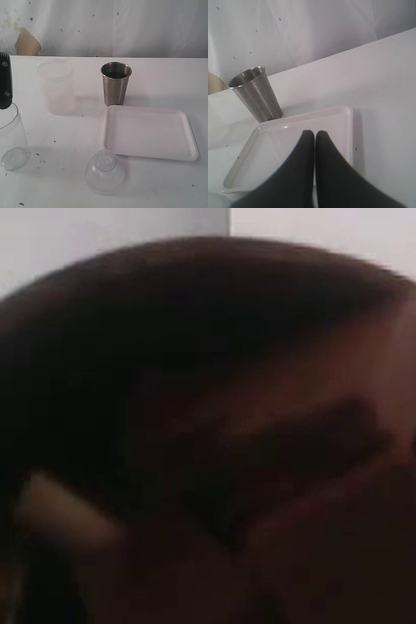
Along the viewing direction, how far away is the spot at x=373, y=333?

Approximately 9.9 cm.

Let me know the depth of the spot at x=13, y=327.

Approximately 9.4 cm.

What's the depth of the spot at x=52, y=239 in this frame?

Approximately 66.0 cm.

